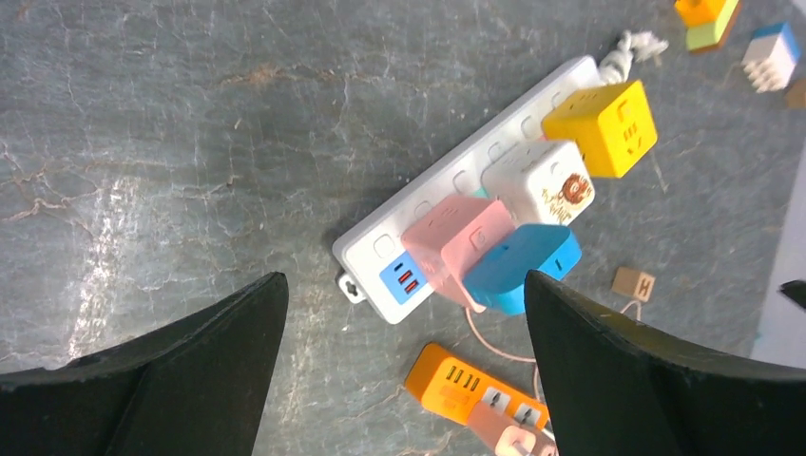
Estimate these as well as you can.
how far to the yellow cube at column 603, row 118 from the fingertips
(A) 24.5 cm
(B) 12.6 cm
A
How far do the arm's fingertips sit from the plug at column 541, row 247?
(A) 12.3 cm
(B) 5.6 cm
A
The orange power strip: nearer than 30 cm to the end effector's fingertips?
(A) Yes
(B) No
A
